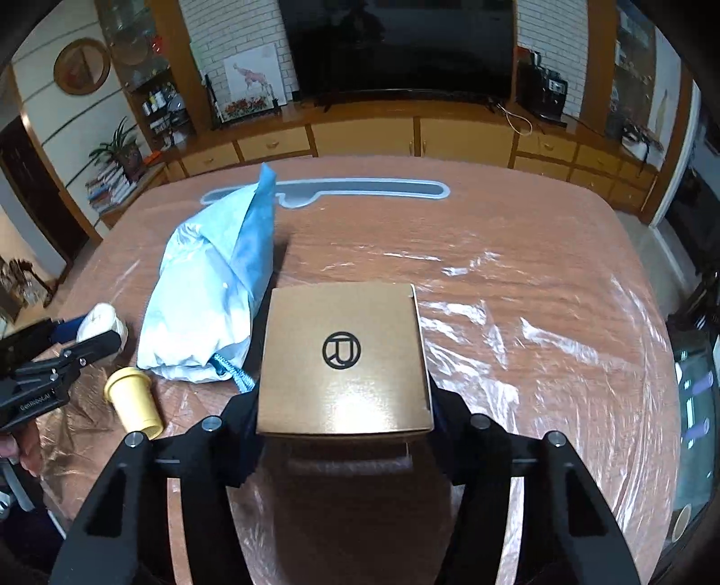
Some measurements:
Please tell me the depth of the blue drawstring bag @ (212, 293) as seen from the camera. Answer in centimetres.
~12.4 centimeters

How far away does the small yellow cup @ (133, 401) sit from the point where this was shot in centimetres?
~12.4 centimeters

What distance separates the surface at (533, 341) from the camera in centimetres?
~13.7 centimeters

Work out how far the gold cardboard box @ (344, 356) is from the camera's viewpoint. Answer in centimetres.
~9.1 centimeters

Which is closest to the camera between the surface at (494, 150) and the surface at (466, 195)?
the surface at (466, 195)

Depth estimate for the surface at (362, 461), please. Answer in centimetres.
~11.9 centimeters

